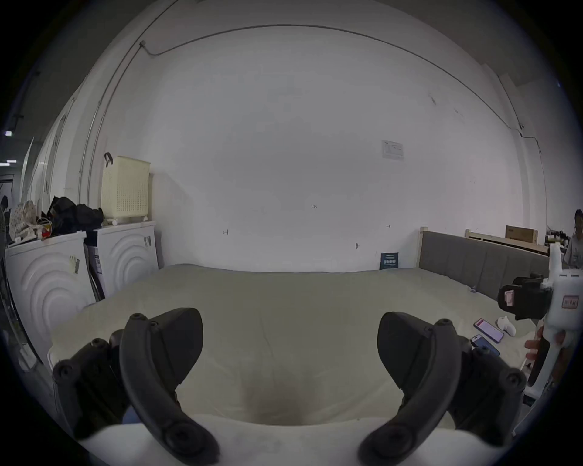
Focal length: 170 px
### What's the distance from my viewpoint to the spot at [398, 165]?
I'd estimate 118.3 centimeters.

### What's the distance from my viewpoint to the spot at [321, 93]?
I'd estimate 109.7 centimeters.

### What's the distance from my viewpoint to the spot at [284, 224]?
I'd estimate 121.1 centimeters.

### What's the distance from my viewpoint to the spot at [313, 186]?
I'd estimate 118.8 centimeters.

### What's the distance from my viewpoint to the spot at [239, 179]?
I'd estimate 116.6 centimeters.

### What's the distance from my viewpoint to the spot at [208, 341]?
I'd estimate 43.1 centimeters.

